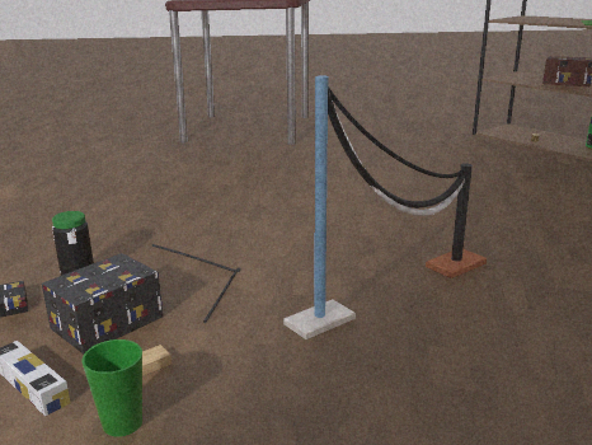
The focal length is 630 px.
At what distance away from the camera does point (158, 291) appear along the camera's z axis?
1.082 m

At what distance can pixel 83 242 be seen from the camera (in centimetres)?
118.8

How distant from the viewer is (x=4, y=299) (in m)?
1.111

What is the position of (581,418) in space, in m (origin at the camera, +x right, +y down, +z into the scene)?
(0.380, 0.262, 0.863)

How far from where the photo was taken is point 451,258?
1280 mm

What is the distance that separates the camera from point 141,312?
41.98 inches

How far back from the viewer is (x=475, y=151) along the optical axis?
2.022 meters

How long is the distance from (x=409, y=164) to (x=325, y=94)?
0.797 feet

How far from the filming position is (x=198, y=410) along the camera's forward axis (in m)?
0.874

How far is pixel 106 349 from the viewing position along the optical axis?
2.741 ft

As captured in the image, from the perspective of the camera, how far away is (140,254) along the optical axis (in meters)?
1.347

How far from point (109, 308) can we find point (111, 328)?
3.8cm

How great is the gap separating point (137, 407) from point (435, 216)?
36.55 inches

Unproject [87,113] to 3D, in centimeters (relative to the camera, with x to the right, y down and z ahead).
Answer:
(-88.9, -46.3, 265.0)

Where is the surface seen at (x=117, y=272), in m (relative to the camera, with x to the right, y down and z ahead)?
(-0.307, 0.086, 1.068)

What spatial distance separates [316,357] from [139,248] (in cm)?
56.4
